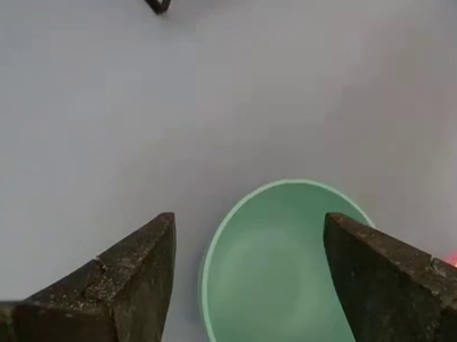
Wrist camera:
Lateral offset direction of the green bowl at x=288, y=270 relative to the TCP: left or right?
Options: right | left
right
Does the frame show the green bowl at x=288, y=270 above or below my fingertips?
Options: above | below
below
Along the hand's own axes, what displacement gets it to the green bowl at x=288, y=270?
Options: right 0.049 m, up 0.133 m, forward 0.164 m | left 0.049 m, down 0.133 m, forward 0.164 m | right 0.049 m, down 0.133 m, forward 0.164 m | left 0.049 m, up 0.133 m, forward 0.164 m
right 0.049 m, down 0.133 m, forward 0.164 m
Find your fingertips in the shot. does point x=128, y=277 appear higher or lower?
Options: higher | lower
lower
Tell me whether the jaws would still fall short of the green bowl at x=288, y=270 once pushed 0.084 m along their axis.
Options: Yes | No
Yes
